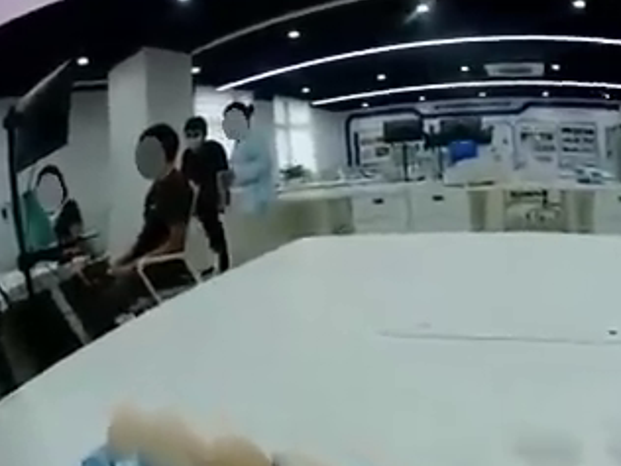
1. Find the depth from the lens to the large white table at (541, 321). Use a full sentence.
Seen from the camera, the large white table at (541, 321) lies at a depth of 39 cm.
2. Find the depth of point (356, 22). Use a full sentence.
Seen from the camera, point (356, 22) lies at a depth of 449 cm.
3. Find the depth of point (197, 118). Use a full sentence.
Seen from the camera, point (197, 118) lies at a depth of 345 cm.
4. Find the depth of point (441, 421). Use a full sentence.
Seen from the camera, point (441, 421) lies at a depth of 26 cm.
